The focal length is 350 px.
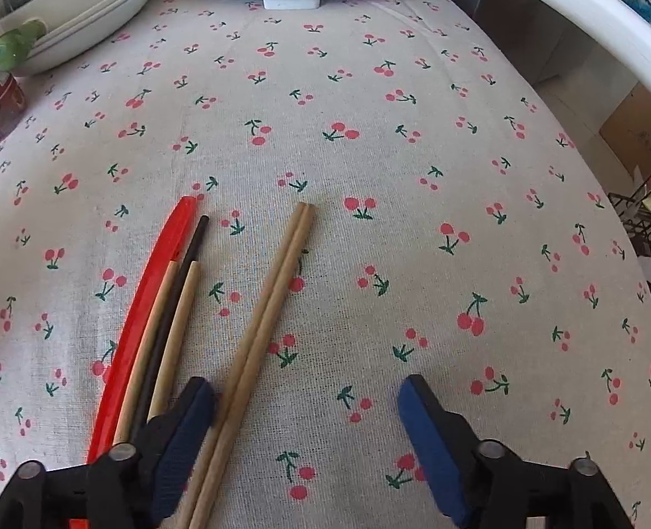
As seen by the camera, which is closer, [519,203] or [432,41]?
[519,203]

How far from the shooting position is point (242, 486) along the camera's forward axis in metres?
0.102

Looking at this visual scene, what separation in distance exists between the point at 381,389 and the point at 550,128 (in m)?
0.196

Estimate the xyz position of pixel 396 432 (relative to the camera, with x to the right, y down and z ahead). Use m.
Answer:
(0.026, 0.059, 0.113)

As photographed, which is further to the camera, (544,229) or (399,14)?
(399,14)

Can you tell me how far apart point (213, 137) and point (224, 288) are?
0.264 feet

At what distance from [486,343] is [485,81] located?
0.172m

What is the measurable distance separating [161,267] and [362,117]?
0.398 ft

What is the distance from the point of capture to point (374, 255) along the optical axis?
0.139 m

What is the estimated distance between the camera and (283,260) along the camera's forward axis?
0.446 ft

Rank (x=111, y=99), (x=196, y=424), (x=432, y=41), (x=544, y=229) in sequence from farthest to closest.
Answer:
(x=432, y=41)
(x=111, y=99)
(x=544, y=229)
(x=196, y=424)

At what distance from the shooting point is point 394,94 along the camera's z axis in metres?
0.178

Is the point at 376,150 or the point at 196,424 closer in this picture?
the point at 196,424

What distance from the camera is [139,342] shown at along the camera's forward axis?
11.8 cm

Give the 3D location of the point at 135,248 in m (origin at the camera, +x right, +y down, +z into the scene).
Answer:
(-0.082, -0.008, 0.136)

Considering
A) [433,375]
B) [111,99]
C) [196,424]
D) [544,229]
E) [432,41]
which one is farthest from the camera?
[432,41]

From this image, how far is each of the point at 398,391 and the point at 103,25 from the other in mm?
311

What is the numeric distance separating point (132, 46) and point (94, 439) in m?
0.260

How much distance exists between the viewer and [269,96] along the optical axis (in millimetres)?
173

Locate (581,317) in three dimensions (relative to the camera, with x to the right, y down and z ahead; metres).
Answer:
(0.123, 0.022, 0.132)

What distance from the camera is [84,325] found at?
121 millimetres

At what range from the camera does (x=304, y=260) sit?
0.451 ft

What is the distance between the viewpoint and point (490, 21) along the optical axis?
350 mm
